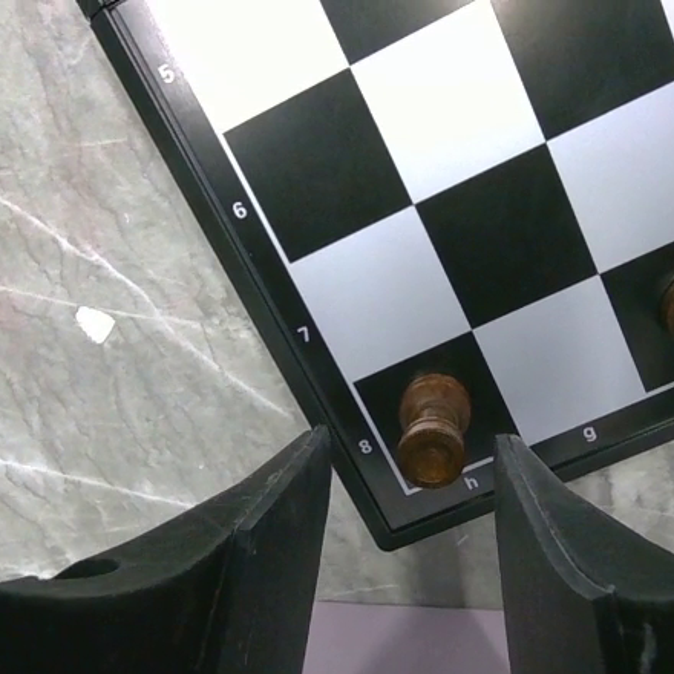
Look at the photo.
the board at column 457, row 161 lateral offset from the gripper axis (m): right 0.010
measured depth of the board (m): 0.145
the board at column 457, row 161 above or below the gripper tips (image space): above
